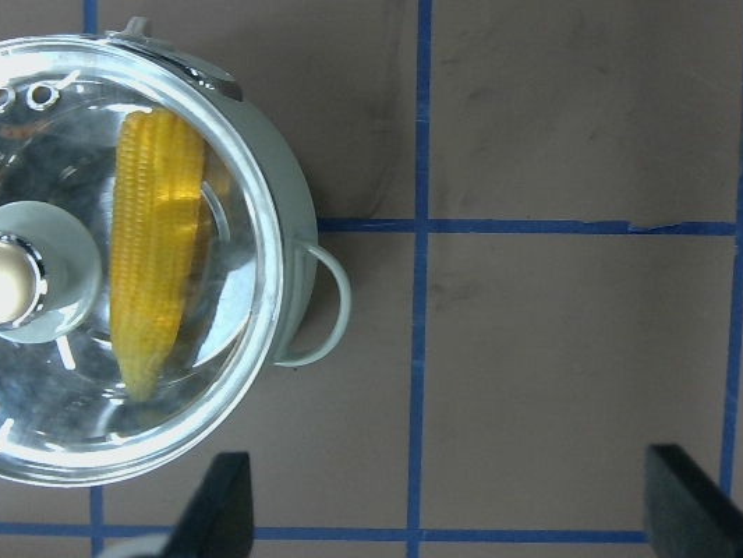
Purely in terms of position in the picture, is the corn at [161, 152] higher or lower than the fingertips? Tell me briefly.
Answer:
The corn at [161, 152] is higher in the picture.
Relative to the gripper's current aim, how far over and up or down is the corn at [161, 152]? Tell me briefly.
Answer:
Just 0.142 meters to the left and 0.079 meters up.
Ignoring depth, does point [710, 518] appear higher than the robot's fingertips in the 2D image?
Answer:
No.
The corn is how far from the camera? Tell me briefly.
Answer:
Somewhere near 0.356 meters.
